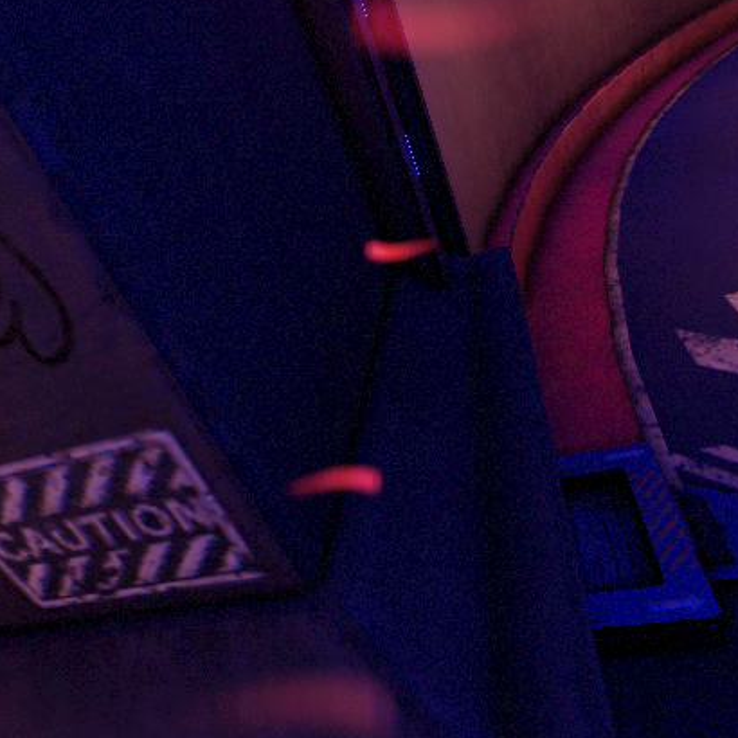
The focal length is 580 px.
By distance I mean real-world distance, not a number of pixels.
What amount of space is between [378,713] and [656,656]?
529cm

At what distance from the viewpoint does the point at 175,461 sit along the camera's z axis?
1.57 m

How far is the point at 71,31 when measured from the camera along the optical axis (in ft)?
4.20

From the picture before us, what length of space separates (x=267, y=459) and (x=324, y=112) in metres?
2.20

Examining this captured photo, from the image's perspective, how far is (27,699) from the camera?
6.92 feet

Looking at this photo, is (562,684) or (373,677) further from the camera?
(562,684)

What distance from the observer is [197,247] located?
157 centimetres

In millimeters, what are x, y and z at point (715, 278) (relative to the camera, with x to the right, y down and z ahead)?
(6524, -1725, 10737)

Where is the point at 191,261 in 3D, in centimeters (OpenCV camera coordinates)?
(-47, -29, 153)

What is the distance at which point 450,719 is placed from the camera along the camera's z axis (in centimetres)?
170

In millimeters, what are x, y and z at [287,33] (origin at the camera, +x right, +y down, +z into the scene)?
(-404, -1665, 2796)

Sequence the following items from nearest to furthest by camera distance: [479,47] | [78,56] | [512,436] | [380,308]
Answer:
[78,56] → [512,436] → [380,308] → [479,47]

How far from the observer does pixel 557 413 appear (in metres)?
9.04

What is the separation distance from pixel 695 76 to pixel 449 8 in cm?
1640

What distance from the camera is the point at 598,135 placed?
67.0 feet

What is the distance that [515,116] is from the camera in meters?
15.9

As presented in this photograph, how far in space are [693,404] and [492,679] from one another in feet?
25.6

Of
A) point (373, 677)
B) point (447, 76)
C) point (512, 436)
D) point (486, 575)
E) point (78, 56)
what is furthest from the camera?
point (447, 76)

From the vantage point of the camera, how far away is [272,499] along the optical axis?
5.41 ft

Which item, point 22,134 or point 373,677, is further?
point 373,677

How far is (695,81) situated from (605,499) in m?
22.1

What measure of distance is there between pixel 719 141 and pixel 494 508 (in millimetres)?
18215

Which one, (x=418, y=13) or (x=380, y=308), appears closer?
(x=380, y=308)
